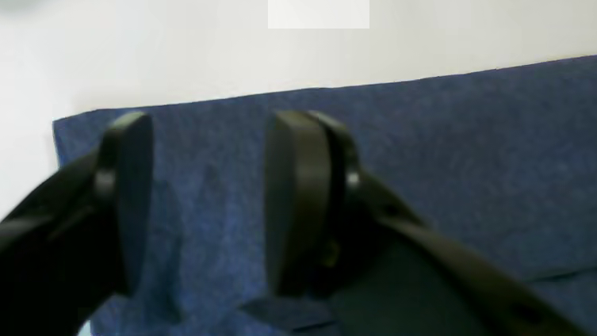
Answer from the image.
Which is farther out, the spot at (363, 127) or the spot at (547, 261)?
The spot at (547, 261).
How far is the spot at (219, 29) located from the spot at (5, 40)?
4.0in.
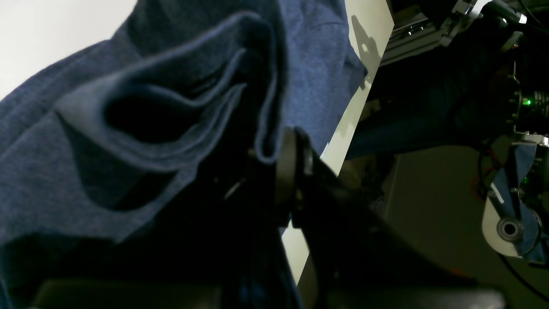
Which is farther out, the spot at (422, 40) or the spot at (316, 30)?
The spot at (422, 40).
How far is the spot at (316, 30) located from the spot at (69, 36)?
8.4in.
